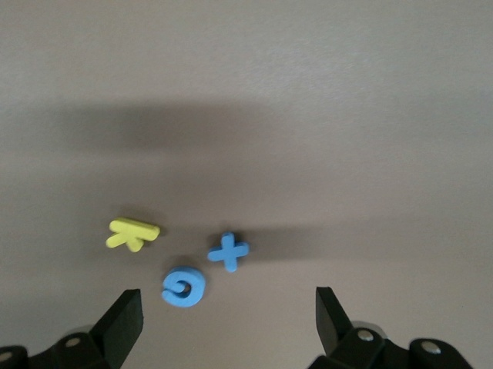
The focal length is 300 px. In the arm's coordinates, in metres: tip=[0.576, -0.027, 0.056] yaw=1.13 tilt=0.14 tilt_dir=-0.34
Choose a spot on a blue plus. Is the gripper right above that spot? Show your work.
Blue plus: pixel (228, 253)
Going straight down, the gripper lands at: (231, 247)
Error right in the picture: about -0.002 m
Error up in the picture: about -0.004 m
Picture right, in the arm's axes = (cos(yaw), sin(yaw)) = (cos(1.13), sin(1.13)) = (0.427, 0.904)
Picture up, in the arm's axes = (-sin(yaw), cos(yaw)) = (-0.904, 0.427)
Move = error right * picture right + error up * picture up = -0.002 * (0.427, 0.904) + (-0.004) * (-0.904, 0.427) = (0.003, -0.004) m
New position = tip + move = (0.576, -0.027) + (0.003, -0.004) = (0.579, -0.031) m
Length of the move = sqrt(0.003^2 + (-0.004)^2) = 0.005 m
Lined up (within 0.02 m)? 0.005 < 0.02, so yes
